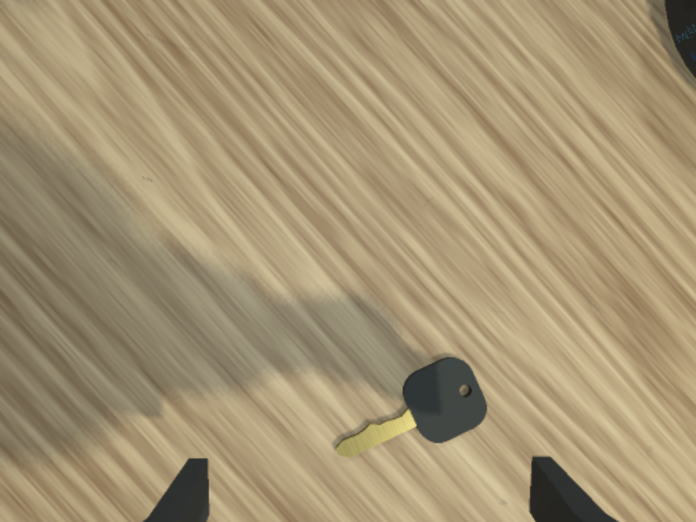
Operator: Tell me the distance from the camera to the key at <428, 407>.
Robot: About 17.8 cm.
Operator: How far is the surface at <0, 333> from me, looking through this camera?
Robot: About 17.2 cm.
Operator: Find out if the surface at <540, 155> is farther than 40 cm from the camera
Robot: No.
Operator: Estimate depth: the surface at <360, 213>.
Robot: About 18.4 cm.
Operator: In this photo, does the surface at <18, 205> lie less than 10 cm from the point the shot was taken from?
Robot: No.
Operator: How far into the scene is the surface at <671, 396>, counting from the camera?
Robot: About 18.8 cm.
